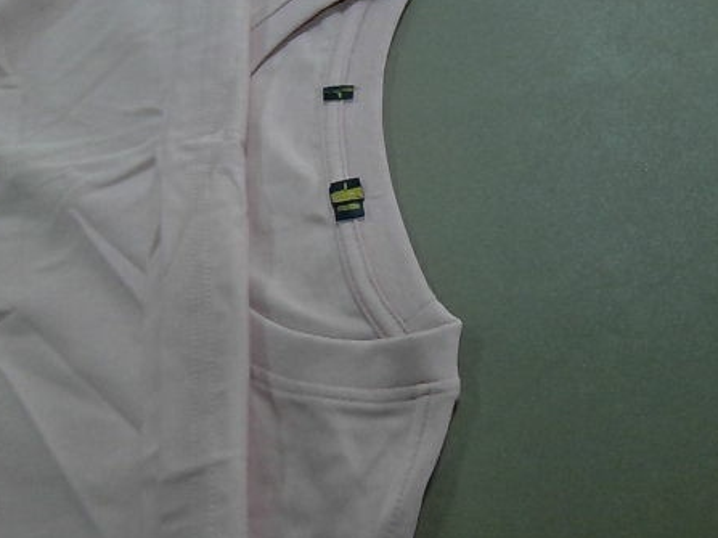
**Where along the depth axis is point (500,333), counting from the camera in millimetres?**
Roughly 240 millimetres.

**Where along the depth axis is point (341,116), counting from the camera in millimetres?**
Roughly 289 millimetres.

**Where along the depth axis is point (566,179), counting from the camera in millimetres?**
Roughly 259 millimetres.

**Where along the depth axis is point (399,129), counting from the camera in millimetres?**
Roughly 283 millimetres.

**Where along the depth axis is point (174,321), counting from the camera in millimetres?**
Roughly 261 millimetres.

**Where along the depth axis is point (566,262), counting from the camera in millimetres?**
Roughly 246 millimetres.

